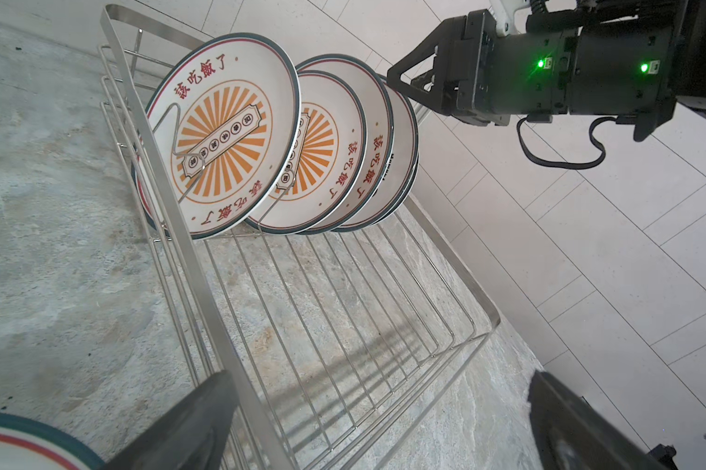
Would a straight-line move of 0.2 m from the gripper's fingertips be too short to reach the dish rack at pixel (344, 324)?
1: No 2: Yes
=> 2
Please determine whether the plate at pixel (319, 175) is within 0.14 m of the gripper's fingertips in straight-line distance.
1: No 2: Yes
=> 1
